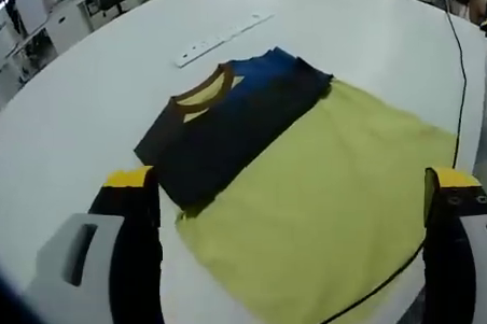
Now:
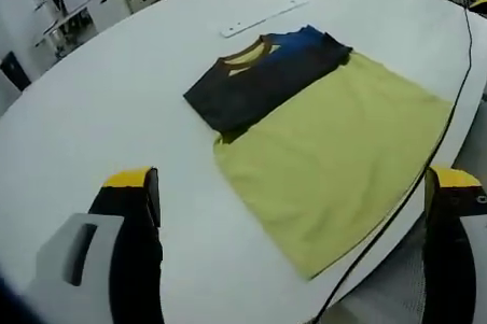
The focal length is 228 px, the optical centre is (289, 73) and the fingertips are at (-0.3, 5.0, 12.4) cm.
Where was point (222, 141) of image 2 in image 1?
[185, 216]
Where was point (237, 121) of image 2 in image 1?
[200, 187]
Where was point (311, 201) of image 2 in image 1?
[305, 285]
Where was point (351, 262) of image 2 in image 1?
out of view
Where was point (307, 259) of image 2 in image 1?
out of view
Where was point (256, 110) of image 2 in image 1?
[222, 170]
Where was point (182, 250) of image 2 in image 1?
out of view
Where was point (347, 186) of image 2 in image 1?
[346, 259]
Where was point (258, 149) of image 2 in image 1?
[231, 223]
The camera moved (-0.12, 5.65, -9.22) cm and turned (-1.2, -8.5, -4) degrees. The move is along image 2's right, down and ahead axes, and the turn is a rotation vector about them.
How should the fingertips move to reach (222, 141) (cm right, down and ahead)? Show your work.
Same point in image 1: (185, 216)
Lens distortion: too large to triangulate
Estimated depth ≈ 33.7 cm
Right of the camera ≈ -10.6 cm
Down from the camera ≈ 10.8 cm
From the fingertips = (right, down, depth) - fingertips = (-10.6, 10.8, 33.7) - (-0.3, 5.0, 12.4) = (-10.3, 5.8, 21.3) cm
Would closing now pinch that exact spot? no
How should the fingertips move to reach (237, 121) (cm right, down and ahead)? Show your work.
Same point in image 1: (200, 187)
Lens distortion: too large to triangulate
Estimated depth ≈ 36.2 cm
Right of the camera ≈ -8.6 cm
Down from the camera ≈ 7.9 cm
From the fingertips = (right, down, depth) - fingertips = (-8.6, 7.9, 36.2) - (-0.3, 5.0, 12.4) = (-8.3, 2.9, 23.8) cm
Would closing now pinch that exact spot? no
